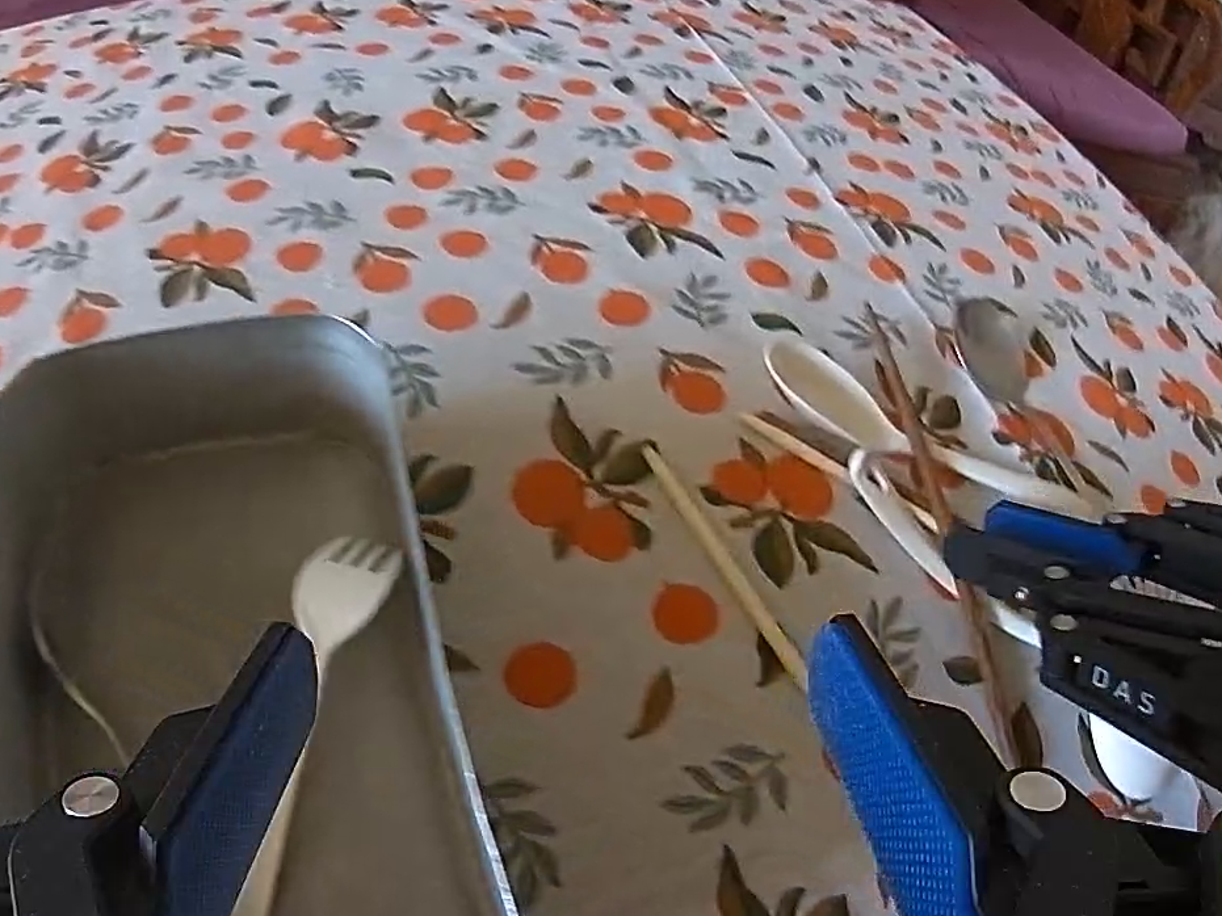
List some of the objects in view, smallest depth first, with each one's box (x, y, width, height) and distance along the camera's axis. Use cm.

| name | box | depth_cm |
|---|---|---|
| white spoon | [764, 336, 340, 186] | 29.1 |
| metal spoon | [952, 297, 77, 116] | 33.0 |

